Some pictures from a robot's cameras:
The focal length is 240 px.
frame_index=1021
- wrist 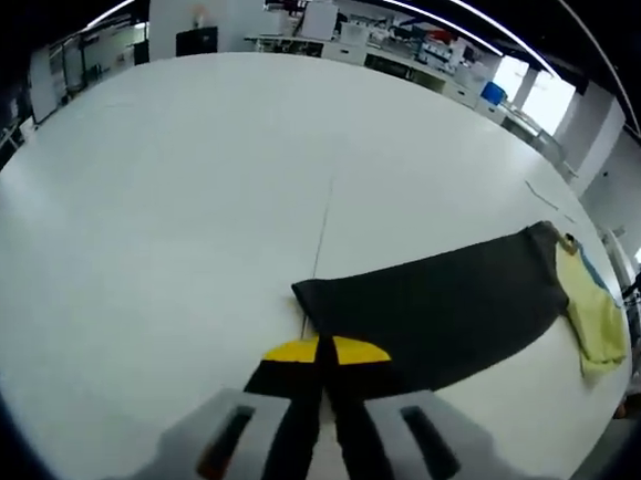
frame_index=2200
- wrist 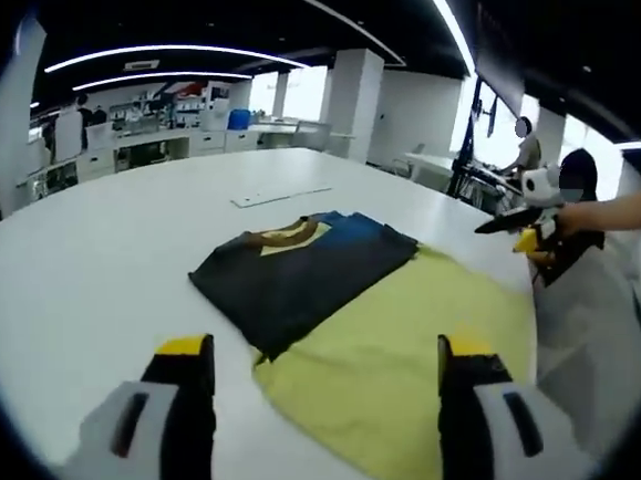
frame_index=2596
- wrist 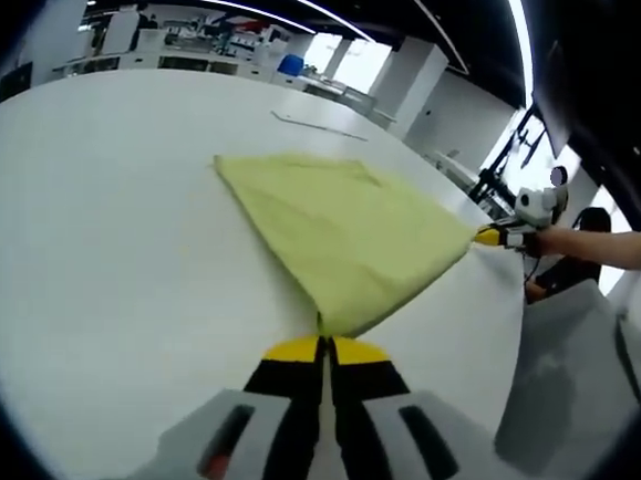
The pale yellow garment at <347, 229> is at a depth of 21.6 cm.
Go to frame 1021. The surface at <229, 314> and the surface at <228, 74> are 58.1 cm apart.
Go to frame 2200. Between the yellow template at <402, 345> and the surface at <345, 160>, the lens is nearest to the yellow template at <402, 345>.
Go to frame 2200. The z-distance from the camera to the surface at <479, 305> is 27.4 cm.
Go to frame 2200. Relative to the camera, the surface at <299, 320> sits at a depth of 22.1 cm.
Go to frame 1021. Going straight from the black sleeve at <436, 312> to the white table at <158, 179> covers 27.1 cm.
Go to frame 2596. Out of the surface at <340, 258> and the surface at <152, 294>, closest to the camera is the surface at <152, 294>.
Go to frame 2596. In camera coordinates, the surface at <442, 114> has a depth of 400.2 cm.
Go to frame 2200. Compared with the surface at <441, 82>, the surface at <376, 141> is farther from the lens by 128.8 cm.
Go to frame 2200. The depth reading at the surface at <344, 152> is 390.3 cm.
